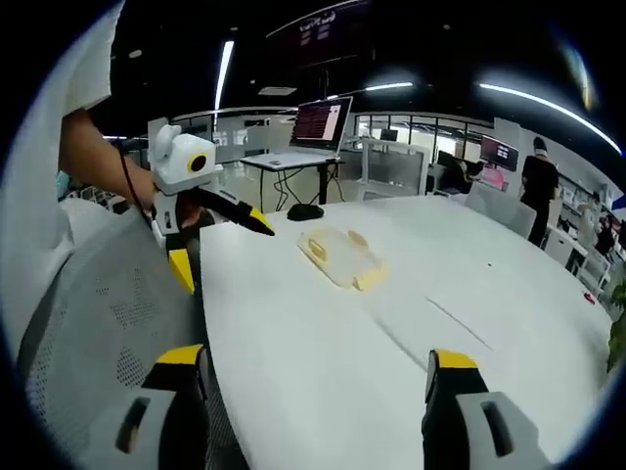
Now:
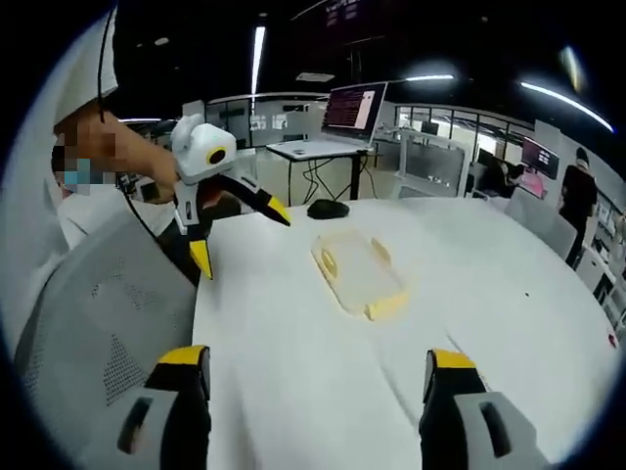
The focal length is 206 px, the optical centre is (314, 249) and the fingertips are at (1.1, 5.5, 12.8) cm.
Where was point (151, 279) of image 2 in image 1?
[155, 280]
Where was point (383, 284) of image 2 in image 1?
[365, 264]
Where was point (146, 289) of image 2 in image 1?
[151, 289]
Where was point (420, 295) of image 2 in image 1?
[397, 270]
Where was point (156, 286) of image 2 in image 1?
[160, 287]
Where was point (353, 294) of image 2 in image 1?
[341, 272]
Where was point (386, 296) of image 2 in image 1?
[370, 271]
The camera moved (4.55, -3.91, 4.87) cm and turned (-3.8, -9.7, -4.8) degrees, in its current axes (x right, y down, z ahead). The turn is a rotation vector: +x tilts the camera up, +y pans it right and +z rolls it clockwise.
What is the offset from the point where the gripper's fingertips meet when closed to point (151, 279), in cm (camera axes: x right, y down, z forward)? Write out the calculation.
Match in image 1: (155, 280)
Lens distortion: too large to triangulate
Depth by eye ≈ 20.5 cm
Right of the camera ≈ -21.3 cm
Down from the camera ≈ 3.9 cm
Offset = (right, down, depth) − fingertips = (-21.3, 3.9, 20.5) − (1.1, 5.5, 12.8) = (-22.4, -1.6, 7.7) cm
Between the fingers? no
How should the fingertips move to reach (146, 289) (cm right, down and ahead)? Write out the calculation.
Match in image 1: (151, 289)
Lens distortion: too large to triangulate
Depth by eye ≈ 19.1 cm
Right of the camera ≈ -21.0 cm
Down from the camera ≈ 5.0 cm
Offset = (right, down, depth) − fingertips = (-21.0, 5.0, 19.1) − (1.1, 5.5, 12.8) = (-22.1, -0.5, 6.3) cm
Between the fingers? no
